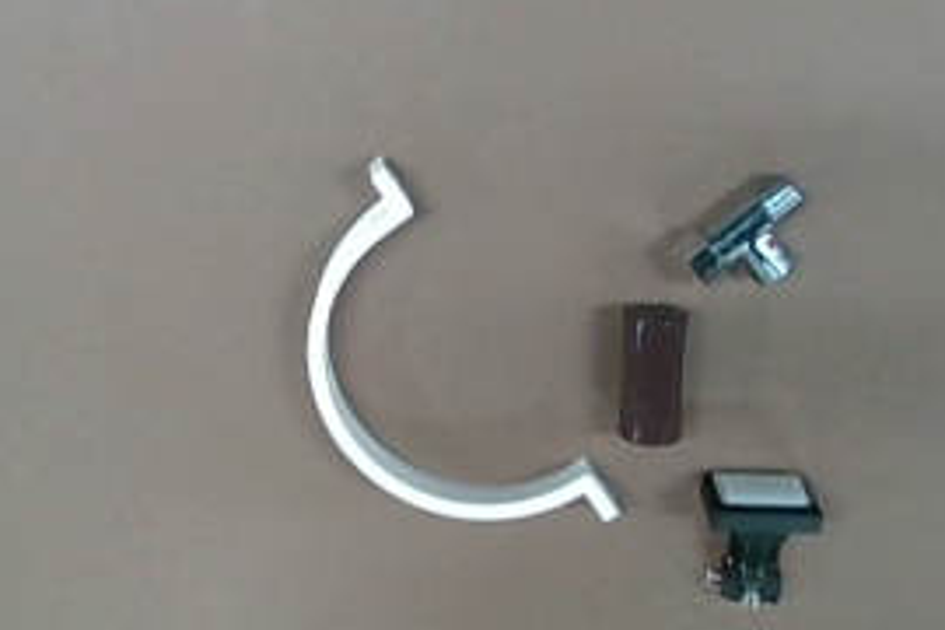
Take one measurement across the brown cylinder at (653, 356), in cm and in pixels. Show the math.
Physical span ≈ 6.4 cm
Edges: (650, 446), (656, 306)
Span in pixels = √((656 − 650)² + (446 − 306)²) = 140 px
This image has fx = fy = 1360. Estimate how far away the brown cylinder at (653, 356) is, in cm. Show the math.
Depth = focal length × physical span ÷ span in pixels = 1360 × 6.4 ÷ 140 = 62.2 cm
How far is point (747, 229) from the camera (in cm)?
60.8
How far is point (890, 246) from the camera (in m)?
0.624
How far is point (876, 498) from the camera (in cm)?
64.8
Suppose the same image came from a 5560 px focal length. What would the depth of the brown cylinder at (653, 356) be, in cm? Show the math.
Depth = focal length × physical span ÷ span in pixels = 5560 × 6.4 ÷ 140 = 254.2 cm
